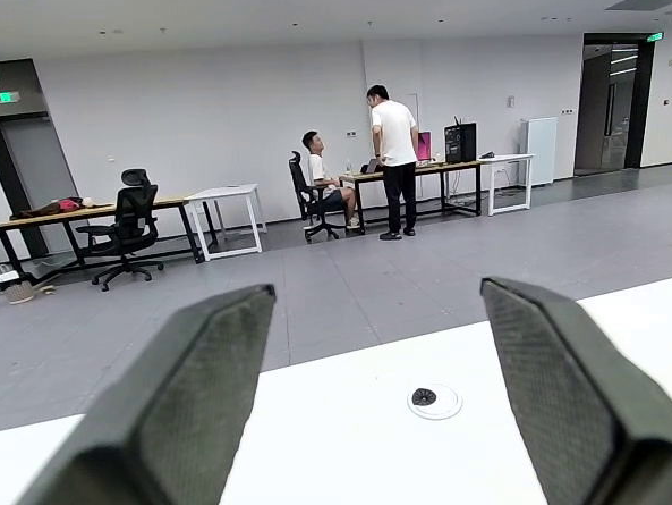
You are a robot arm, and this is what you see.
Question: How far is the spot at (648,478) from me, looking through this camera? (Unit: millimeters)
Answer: about 42 mm

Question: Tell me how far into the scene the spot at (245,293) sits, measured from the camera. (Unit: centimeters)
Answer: about 8.6 cm

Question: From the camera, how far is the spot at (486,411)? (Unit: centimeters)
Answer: about 34.2 cm

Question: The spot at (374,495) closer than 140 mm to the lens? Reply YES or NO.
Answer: NO

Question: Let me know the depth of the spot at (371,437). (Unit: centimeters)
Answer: about 32.7 cm

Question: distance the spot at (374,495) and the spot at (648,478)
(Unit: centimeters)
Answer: about 28.5 cm

